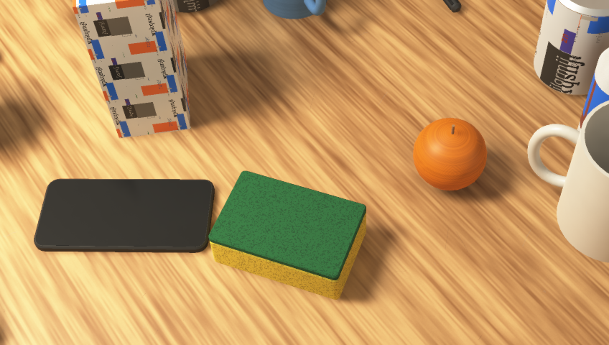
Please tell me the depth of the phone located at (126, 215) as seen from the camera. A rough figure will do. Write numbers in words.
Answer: thirty-one inches
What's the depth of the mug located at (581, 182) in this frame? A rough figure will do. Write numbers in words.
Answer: twenty-eight inches
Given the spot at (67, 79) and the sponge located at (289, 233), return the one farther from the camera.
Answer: the spot at (67, 79)
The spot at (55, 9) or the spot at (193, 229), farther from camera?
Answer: the spot at (55, 9)
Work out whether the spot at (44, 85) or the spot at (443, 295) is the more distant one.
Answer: the spot at (44, 85)
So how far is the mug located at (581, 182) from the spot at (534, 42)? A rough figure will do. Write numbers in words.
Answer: nine inches
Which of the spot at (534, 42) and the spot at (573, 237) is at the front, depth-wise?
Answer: the spot at (573, 237)
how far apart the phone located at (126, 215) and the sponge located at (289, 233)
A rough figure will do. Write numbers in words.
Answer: six inches
